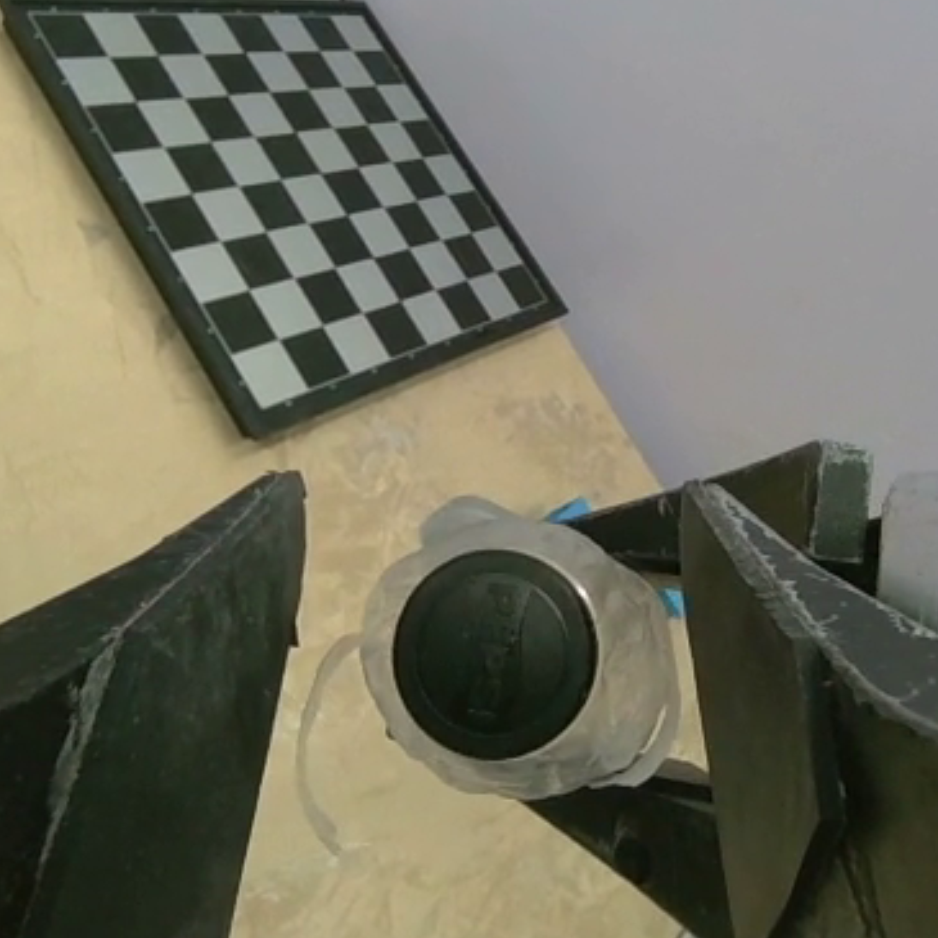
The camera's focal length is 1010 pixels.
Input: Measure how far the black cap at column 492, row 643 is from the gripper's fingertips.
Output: roughly 0.020 m
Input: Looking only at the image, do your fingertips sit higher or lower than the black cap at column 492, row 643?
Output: higher
